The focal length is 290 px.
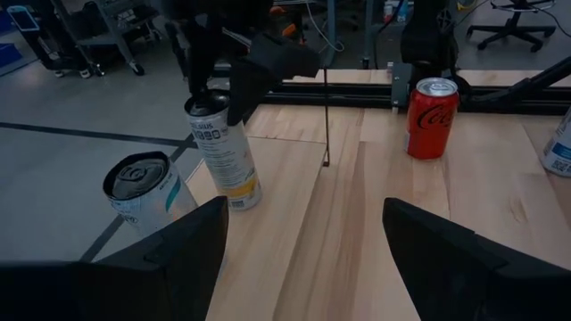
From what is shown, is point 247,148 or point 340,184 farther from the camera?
point 340,184

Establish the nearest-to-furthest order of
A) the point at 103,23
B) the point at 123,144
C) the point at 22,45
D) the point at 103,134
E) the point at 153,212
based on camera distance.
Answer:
1. the point at 153,212
2. the point at 123,144
3. the point at 103,134
4. the point at 103,23
5. the point at 22,45

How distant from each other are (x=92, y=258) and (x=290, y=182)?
154.7cm

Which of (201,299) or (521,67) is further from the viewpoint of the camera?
(521,67)

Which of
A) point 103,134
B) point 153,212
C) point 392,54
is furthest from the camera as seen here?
point 392,54

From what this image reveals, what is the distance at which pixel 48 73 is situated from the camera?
3821 millimetres

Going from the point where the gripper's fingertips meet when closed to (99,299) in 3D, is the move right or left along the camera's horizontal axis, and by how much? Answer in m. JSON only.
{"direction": "left", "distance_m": 0.036}

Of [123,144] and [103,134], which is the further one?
[103,134]

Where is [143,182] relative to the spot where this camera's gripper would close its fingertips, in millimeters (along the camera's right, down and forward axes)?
(-124, -4, 118)

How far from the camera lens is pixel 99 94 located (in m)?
3.092

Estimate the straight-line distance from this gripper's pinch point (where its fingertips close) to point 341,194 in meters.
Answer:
0.350

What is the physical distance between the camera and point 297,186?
41.2cm

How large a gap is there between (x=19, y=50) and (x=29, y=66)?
0.299m

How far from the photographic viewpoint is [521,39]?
8.979 ft

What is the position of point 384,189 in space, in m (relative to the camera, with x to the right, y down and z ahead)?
(0.149, 0.040, 0.446)

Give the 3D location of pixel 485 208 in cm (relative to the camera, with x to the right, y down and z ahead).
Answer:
(27.6, 6.2, 39.8)

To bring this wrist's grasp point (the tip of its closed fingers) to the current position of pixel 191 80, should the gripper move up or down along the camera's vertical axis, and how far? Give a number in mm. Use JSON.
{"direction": "up", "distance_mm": 107}

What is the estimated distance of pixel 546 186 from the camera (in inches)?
16.18

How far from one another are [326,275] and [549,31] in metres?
3.523

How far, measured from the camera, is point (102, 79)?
341.3cm

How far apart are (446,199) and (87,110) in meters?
3.367

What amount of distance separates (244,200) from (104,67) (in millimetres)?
4196

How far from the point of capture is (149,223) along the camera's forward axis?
0.233m

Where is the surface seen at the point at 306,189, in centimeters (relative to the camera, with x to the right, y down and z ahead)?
(2.7, 3.6, 40.7)

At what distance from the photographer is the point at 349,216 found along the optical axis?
0.419 meters

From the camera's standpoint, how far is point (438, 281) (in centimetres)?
7.7

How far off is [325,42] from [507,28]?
171.8cm
